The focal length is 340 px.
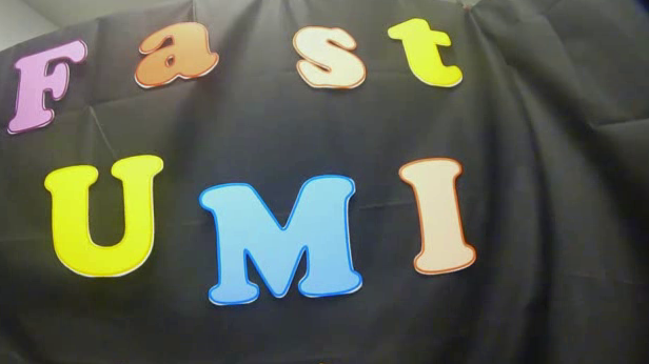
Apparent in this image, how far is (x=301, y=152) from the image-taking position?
32.32 inches

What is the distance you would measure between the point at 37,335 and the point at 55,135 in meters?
0.672

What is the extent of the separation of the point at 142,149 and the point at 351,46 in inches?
26.21

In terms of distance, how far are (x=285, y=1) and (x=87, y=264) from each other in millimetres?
1066

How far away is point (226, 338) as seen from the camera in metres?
0.686

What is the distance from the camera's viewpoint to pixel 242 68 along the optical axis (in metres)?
0.871

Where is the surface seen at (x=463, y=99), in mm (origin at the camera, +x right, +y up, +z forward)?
(419, 284, 932)

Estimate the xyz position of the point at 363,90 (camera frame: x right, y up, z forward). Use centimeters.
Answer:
(11.6, 28.0, 89.4)

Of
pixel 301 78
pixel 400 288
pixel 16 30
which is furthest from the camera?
pixel 16 30

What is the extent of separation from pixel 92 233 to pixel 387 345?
2.623 feet

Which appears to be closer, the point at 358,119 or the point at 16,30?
the point at 358,119

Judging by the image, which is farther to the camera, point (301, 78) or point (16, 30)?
point (16, 30)

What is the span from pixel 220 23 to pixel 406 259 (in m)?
0.904

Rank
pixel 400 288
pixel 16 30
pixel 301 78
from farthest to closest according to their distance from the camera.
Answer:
pixel 16 30 → pixel 301 78 → pixel 400 288

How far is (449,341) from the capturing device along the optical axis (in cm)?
76.4

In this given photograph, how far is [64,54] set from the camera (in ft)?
2.759

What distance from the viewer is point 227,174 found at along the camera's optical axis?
78.3 cm

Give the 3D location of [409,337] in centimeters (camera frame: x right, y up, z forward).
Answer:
(23.0, -41.1, 74.9)

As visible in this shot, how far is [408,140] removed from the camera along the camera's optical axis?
869 mm

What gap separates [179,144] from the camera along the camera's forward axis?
78.9cm

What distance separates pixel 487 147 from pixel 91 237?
108.1 centimetres

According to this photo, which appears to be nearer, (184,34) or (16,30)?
(184,34)

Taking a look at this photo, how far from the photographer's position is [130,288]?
2.235 ft
